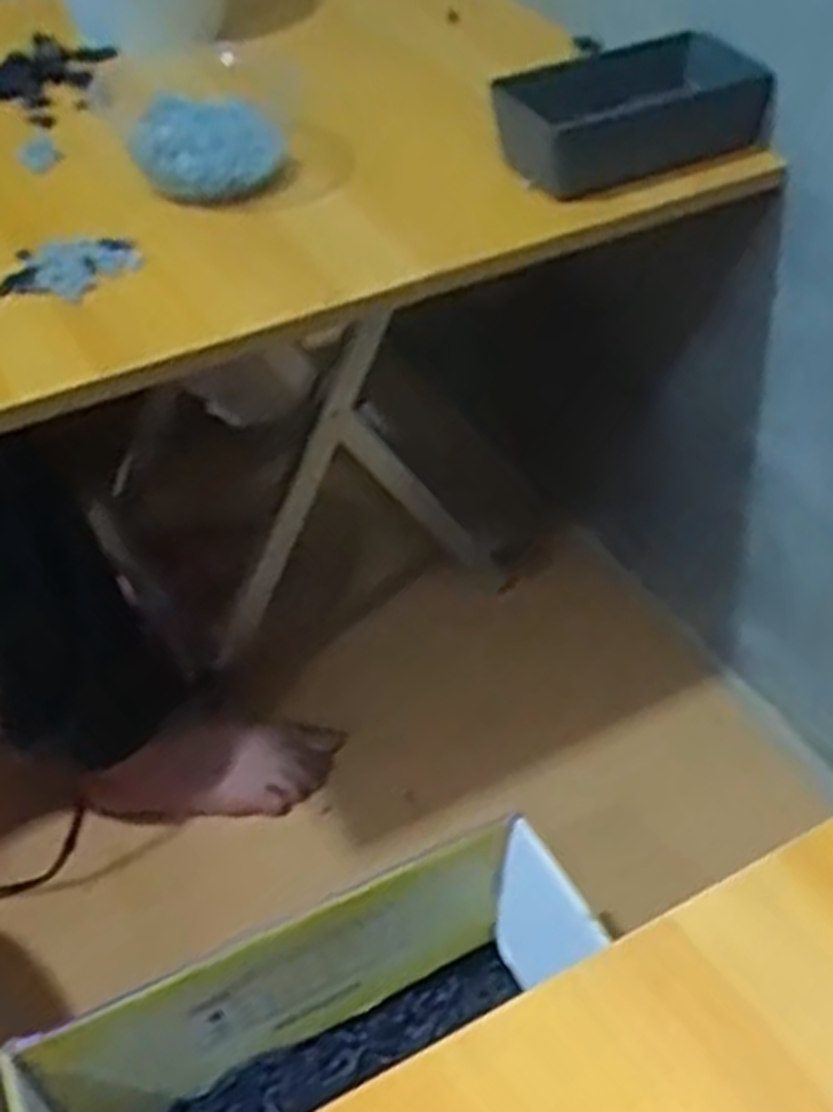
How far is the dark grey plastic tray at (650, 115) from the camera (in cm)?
85.0
